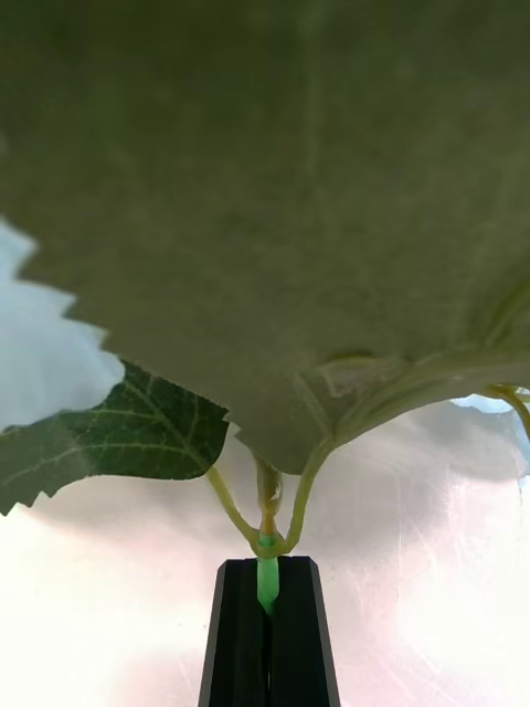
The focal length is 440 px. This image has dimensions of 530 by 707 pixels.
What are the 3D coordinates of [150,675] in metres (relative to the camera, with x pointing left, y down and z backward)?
(0.031, 0.091, -0.122)

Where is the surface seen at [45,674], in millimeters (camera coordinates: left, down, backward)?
(62, 93, -125)

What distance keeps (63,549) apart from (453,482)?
0.11 m

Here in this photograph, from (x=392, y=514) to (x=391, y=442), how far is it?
0.02 m

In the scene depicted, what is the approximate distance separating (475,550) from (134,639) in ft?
0.32

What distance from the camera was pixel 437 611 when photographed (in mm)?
114

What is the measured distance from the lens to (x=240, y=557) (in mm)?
116

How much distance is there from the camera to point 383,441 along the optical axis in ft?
0.36

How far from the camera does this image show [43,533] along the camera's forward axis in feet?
0.39

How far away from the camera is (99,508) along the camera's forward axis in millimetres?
117

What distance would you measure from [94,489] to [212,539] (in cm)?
3.4

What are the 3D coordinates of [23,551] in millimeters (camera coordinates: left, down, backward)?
(66, 55, -120)

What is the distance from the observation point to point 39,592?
122 mm

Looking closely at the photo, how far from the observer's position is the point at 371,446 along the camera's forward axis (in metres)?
0.11

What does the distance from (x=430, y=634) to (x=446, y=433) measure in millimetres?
55

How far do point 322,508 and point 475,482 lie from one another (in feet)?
0.13

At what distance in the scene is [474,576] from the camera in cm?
11.2

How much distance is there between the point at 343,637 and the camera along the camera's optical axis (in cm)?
11.7
